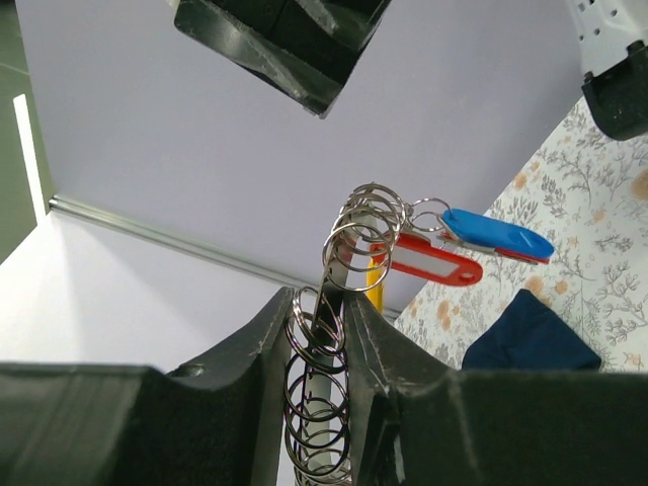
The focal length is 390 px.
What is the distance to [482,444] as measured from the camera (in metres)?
0.032

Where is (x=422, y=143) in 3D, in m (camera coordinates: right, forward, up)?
(0.191, 0.781, 0.208)

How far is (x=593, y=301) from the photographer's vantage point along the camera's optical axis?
1.577ft

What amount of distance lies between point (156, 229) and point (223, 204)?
8.34 inches

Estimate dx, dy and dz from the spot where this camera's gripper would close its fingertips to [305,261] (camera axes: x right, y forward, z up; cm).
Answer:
(-5.2, 88.6, -1.7)

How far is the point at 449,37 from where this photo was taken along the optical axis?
0.649m

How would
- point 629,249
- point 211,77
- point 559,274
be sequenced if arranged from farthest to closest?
point 211,77 > point 559,274 > point 629,249

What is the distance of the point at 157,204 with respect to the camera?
3.139 feet

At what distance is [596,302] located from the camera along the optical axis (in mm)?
477

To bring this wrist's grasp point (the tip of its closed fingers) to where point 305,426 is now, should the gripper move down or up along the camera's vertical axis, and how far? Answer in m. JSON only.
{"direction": "down", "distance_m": 0.038}

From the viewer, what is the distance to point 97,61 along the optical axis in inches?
29.02

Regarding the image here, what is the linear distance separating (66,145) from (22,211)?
2371mm

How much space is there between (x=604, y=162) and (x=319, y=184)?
522 millimetres

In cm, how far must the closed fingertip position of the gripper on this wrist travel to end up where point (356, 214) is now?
3.7

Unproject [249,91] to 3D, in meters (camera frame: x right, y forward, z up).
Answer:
(-0.147, 0.747, 0.298)

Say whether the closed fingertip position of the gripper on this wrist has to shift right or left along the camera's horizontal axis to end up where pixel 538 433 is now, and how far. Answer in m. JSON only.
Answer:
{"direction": "right", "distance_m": 0.020}

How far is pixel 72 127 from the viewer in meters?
0.839

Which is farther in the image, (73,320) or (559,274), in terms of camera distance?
(73,320)

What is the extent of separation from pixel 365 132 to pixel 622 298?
1.680 feet

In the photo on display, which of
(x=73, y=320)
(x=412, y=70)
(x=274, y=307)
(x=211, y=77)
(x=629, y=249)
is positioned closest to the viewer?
(x=274, y=307)

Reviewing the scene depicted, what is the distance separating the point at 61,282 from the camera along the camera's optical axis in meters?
0.846

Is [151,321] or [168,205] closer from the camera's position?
[151,321]

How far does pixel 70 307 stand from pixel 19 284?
0.114 metres

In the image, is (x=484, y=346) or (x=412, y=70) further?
(x=412, y=70)

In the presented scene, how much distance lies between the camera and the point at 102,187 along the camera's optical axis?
3.088 feet

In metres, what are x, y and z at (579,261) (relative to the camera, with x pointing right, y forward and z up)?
(0.341, 0.524, -0.018)

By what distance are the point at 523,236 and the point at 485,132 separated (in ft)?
2.216
